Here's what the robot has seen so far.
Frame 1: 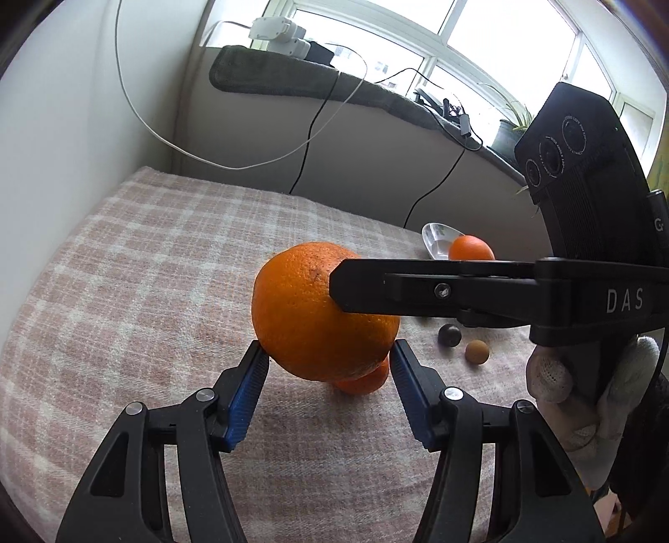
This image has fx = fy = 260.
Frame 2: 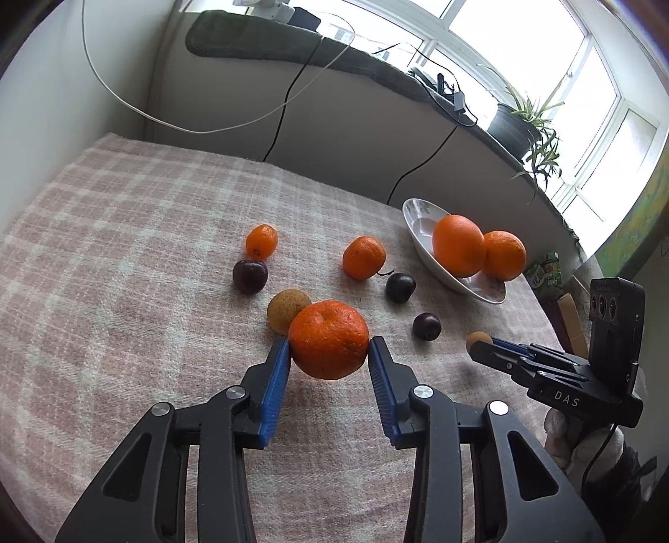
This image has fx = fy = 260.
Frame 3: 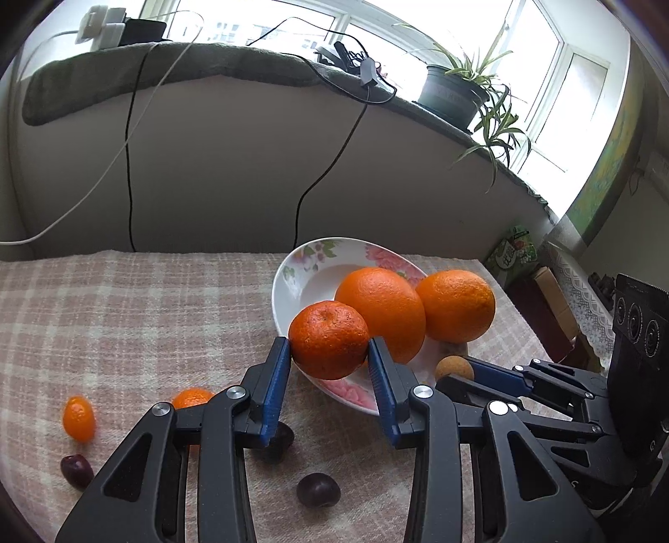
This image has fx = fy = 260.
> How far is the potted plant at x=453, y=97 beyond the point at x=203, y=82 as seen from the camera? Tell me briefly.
Close to 16.9 centimeters.
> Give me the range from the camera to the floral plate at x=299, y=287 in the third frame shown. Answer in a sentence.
It's roughly 20.4 centimeters from the lens.
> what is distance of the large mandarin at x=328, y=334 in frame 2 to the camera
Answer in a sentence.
I'd estimate 11.3 centimeters.
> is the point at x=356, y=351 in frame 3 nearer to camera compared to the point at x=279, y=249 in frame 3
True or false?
true
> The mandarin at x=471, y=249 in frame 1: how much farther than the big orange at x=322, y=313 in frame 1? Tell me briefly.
Around 20.0 centimeters deeper.
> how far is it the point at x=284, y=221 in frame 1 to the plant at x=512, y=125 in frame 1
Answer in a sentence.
I get 65.4 centimeters.
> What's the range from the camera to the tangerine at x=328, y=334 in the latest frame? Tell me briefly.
Roughly 11.3 centimeters from the viewpoint.
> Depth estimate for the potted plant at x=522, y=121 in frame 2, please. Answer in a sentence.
The depth is 40.4 centimeters.
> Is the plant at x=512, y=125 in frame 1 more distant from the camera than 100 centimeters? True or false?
false
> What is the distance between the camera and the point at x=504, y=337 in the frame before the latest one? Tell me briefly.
Roughly 27.2 centimeters.
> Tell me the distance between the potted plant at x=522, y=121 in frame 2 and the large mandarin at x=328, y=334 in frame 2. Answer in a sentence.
I get 68.5 centimeters.
